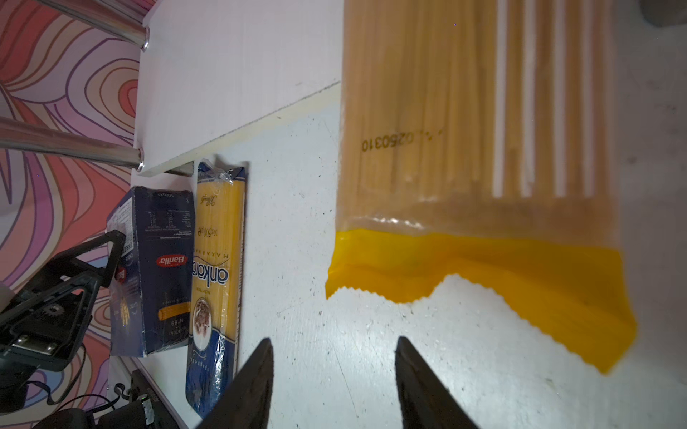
### Figure out whether the spot at (245, 271) or the spot at (331, 348) is nearer the camera. Reply in plain English.
Should be the spot at (331, 348).

### Figure out whether the spot at (545, 381) or the spot at (279, 326) is nearer the camera. Reply in plain English.
Should be the spot at (545, 381).

### Figure out whether the spot at (304, 249) or the spot at (599, 392) is nearer the camera. Reply in plain English.
Should be the spot at (599, 392).

### distance from camera to the spot at (393, 65), in millimeters? Reply in plain English.
About 95 millimeters from the camera.

### Please determine how far apart the spot at (545, 381) and the spot at (245, 271) are. [millimeters] Reply in plain English.
That's roughly 260 millimeters.

